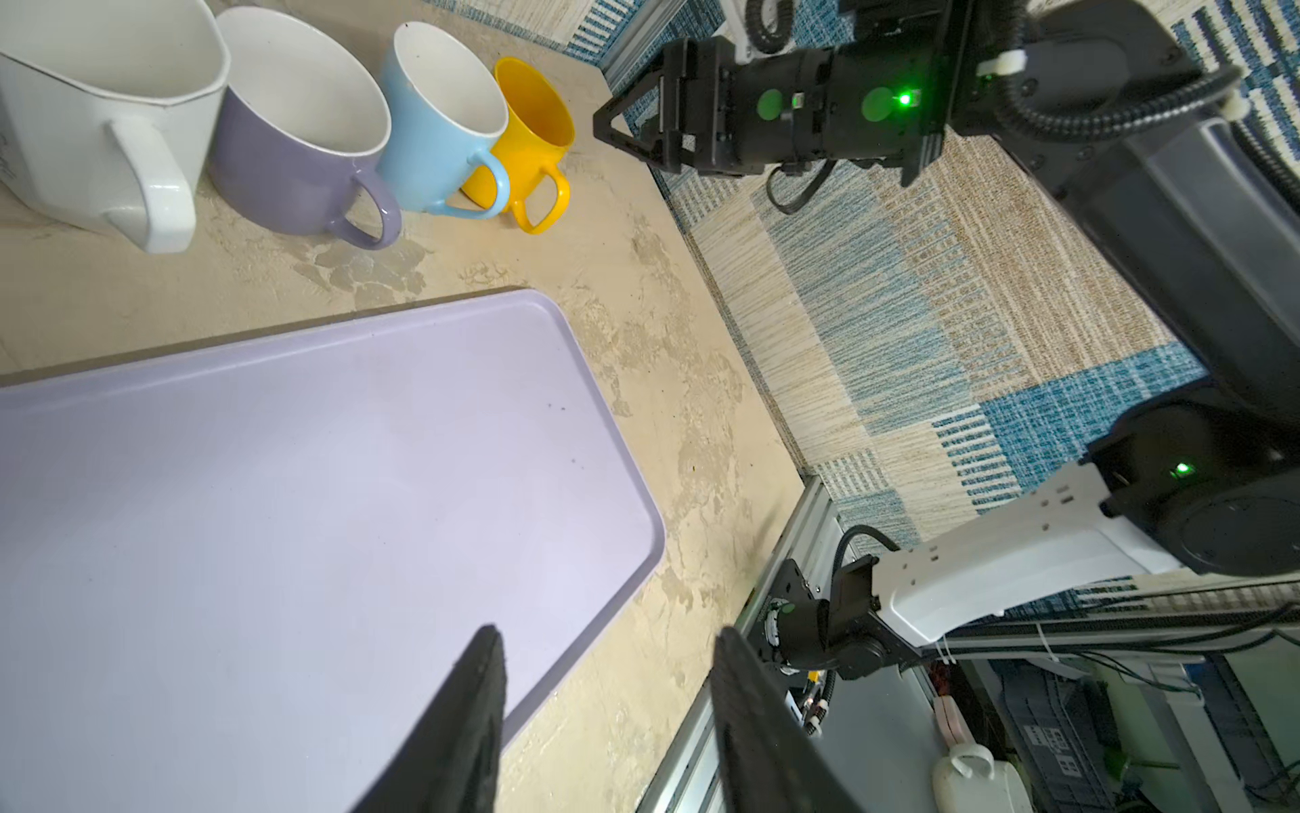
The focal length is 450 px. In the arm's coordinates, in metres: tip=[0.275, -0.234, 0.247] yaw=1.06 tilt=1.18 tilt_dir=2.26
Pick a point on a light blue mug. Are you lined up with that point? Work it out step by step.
Light blue mug: pixel (435, 66)
Going straight down, the gripper lands at: (329, 690)
Error right in the image ≈ -0.064 m, after correcting for the viewing angle (in raw pixels, the point is right of the landing spot)
Error up in the image ≈ 0.370 m
Image right, in the arm's axes = (cos(yaw), sin(yaw)) = (cos(1.06), sin(1.06)) = (0.489, 0.872)
Image up, in the arm's axes = (-sin(yaw), cos(yaw)) = (-0.872, 0.489)
Move = error right × image right + error up × image up = -0.064 × (0.489, 0.872) + 0.370 × (-0.872, 0.489) = (-0.354, 0.125) m
Goal = tip + move = (0.275, -0.234) + (-0.354, 0.125) = (-0.079, -0.109) m
Distance to move = √((-0.354)² + 0.125²) = 0.375 m
Lined up (within 0.02 m)? 0.375 ≥ 0.02, so no
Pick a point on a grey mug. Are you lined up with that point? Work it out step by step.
Grey mug: pixel (327, 91)
Going straight down, the gripper lands at: (329, 690)
Error right in the image ≈ -0.112 m
Error up in the image ≈ 0.309 m
Image right, in the arm's axes = (cos(yaw), sin(yaw)) = (cos(1.06), sin(1.06)) = (0.489, 0.872)
Image up, in the arm's axes = (-sin(yaw), cos(yaw)) = (-0.872, 0.489)
Move = error right × image right + error up × image up = -0.112 × (0.489, 0.872) + 0.309 × (-0.872, 0.489) = (-0.324, 0.053) m
Goal = tip + move = (0.275, -0.234) + (-0.324, 0.053) = (-0.049, -0.181) m
Distance to move = √((-0.324)² + 0.053²) = 0.328 m
Lined up (within 0.02 m)? 0.328 ≥ 0.02, so no
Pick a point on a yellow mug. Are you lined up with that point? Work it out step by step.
Yellow mug: pixel (535, 142)
Going straight down, the gripper lands at: (329, 690)
Error right in the image ≈ 0.018 m
Error up in the image ≈ 0.357 m
Image right, in the arm's axes = (cos(yaw), sin(yaw)) = (cos(1.06), sin(1.06)) = (0.489, 0.872)
Image up, in the arm's axes = (-sin(yaw), cos(yaw)) = (-0.872, 0.489)
Move = error right × image right + error up × image up = 0.018 × (0.489, 0.872) + 0.357 × (-0.872, 0.489) = (-0.303, 0.190) m
Goal = tip + move = (0.275, -0.234) + (-0.303, 0.190) = (-0.028, -0.044) m
Distance to move = √((-0.303)² + 0.190²) = 0.358 m
Lined up (within 0.02 m)? 0.358 ≥ 0.02, so no
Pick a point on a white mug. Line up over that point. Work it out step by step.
White mug: pixel (119, 137)
Going straight down, the gripper lands at: (329, 690)
Error right in the image ≈ -0.151 m
Error up in the image ≈ 0.167 m
Image right, in the arm's axes = (cos(yaw), sin(yaw)) = (cos(1.06), sin(1.06)) = (0.489, 0.872)
Image up, in the arm's axes = (-sin(yaw), cos(yaw)) = (-0.872, 0.489)
Move = error right × image right + error up × image up = -0.151 × (0.489, 0.872) + 0.167 × (-0.872, 0.489) = (-0.219, -0.050) m
Goal = tip + move = (0.275, -0.234) + (-0.219, -0.050) = (0.056, -0.284) m
Distance to move = √((-0.219)² + (-0.050)²) = 0.225 m
Lined up before moving (within 0.02 m)? 0.225 ≥ 0.02, so no
